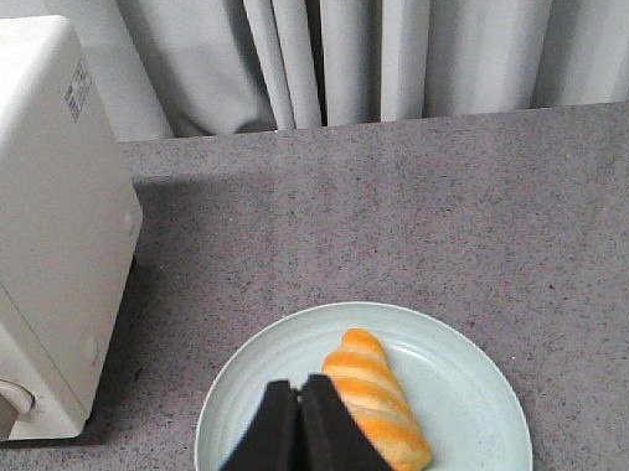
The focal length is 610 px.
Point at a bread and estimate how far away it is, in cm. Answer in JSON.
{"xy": [362, 377], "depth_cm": 37.7}
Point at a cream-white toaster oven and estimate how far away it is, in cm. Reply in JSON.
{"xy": [20, 210], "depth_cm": 31.6}
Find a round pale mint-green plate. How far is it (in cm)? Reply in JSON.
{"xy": [464, 403], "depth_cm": 40.1}
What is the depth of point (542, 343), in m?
0.432
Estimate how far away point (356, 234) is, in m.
0.526
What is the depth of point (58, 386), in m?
0.350
